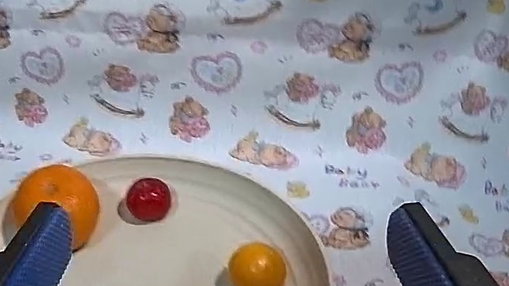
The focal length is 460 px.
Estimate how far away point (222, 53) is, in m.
0.316
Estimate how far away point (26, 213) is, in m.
0.217
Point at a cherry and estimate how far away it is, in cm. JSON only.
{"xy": [149, 200], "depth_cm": 25.5}
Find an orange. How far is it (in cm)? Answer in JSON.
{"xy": [66, 186], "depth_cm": 23.1}
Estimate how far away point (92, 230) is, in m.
0.237
